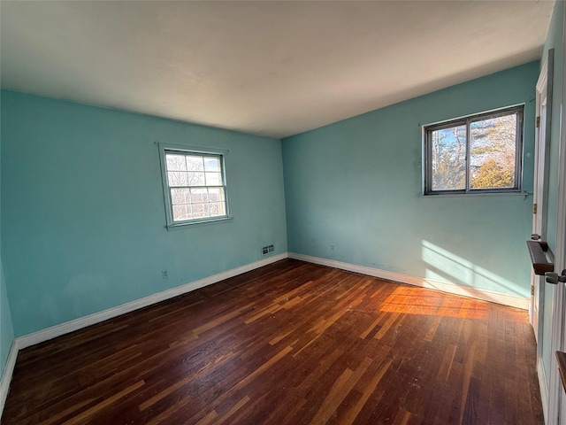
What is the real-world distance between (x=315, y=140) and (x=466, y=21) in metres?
2.66

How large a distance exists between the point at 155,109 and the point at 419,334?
3893 mm

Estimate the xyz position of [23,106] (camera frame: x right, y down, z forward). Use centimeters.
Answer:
(-260, -106, 227)

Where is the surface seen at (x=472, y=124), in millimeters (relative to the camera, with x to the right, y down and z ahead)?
(2224, -1032, 2658)

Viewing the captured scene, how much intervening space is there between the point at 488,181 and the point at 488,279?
114cm

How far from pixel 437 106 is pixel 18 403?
486cm

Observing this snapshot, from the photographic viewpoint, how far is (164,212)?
3.24m

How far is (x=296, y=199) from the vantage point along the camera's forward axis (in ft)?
15.4

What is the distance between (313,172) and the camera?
14.1 ft

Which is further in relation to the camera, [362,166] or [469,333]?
[362,166]

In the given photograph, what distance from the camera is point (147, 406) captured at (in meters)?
1.56

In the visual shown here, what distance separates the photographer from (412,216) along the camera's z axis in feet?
10.4

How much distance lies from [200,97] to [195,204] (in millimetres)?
1626

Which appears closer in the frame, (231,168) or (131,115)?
(131,115)

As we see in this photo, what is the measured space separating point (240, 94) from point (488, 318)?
359 centimetres

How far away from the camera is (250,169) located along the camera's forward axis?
4289 millimetres

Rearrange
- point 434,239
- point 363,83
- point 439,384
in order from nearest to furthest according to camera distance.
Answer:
1. point 439,384
2. point 363,83
3. point 434,239

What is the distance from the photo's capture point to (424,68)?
2258 mm

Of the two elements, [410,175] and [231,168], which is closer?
[410,175]

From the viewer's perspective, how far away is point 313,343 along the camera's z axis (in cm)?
212

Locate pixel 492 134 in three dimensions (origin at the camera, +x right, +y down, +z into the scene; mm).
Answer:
(2355, -881, 2553)

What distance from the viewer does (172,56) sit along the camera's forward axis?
1840 millimetres

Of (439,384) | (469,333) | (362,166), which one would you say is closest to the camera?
(439,384)
